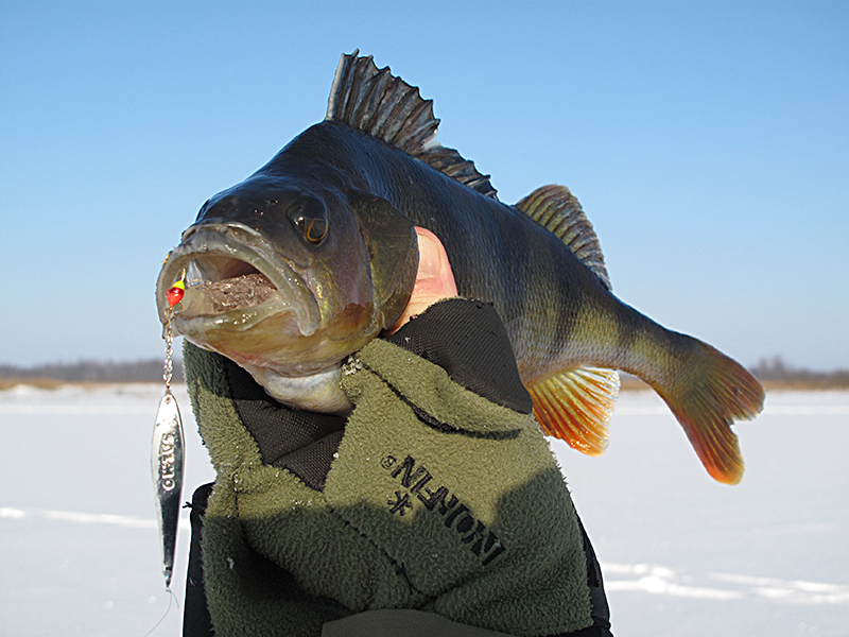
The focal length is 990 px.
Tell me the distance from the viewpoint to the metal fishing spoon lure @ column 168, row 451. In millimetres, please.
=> The metal fishing spoon lure @ column 168, row 451 appears at a camera distance of 304 millimetres.
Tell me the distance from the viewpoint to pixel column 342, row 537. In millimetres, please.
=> Pixel column 342, row 537 appears at a camera distance of 312 millimetres.
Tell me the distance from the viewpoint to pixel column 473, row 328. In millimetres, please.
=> Pixel column 473, row 328 appears at a camera distance of 318 millimetres.
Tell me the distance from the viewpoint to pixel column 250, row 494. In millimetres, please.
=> Pixel column 250, row 494 appears at a camera distance of 329 millimetres.
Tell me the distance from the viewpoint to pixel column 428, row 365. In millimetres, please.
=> Pixel column 428, row 365 appears at a camera distance of 312 millimetres.
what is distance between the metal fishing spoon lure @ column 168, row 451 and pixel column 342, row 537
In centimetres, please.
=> Measured in 3D, the distance from the metal fishing spoon lure @ column 168, row 451 to pixel column 342, row 537 is 6.1 centimetres.
